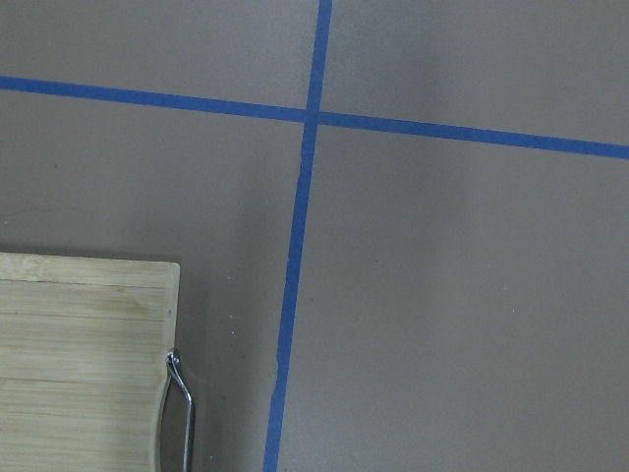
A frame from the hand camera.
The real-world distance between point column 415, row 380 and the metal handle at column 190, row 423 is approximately 17 cm.
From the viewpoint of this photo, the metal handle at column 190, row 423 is 33 cm away.
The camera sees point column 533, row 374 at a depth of 34 cm.
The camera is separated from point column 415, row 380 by 34 cm.
